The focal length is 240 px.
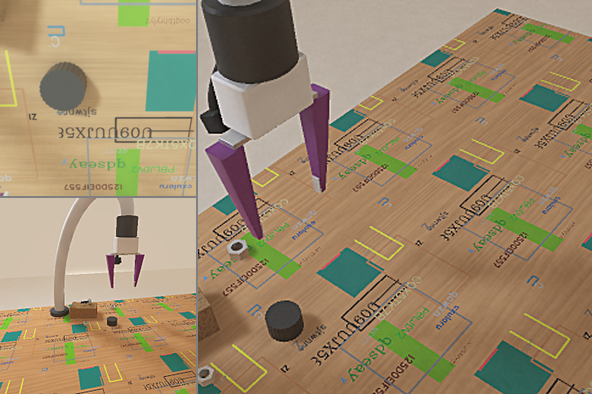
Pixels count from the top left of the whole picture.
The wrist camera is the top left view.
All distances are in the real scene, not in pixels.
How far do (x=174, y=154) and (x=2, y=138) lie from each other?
208mm

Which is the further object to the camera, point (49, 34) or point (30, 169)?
point (30, 169)

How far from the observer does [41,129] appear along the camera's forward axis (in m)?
0.277

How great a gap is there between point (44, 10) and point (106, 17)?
5.9 cm

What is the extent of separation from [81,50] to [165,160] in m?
0.167

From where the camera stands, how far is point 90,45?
9.17 inches

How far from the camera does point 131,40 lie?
0.229 meters

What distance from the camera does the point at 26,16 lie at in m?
0.224

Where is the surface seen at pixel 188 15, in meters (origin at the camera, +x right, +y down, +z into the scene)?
(0.085, -0.077, 0.216)

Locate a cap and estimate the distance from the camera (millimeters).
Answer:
(63, 86), 225 millimeters

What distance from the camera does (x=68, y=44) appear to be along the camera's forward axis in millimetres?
234

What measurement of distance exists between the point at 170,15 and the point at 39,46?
5.09 inches

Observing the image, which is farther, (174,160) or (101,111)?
(174,160)

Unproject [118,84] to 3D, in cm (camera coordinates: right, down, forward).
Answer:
(2.2, -1.4, 24.9)

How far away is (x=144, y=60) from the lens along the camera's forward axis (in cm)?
23.7

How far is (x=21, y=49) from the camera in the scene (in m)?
0.238

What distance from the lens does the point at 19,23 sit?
0.227m
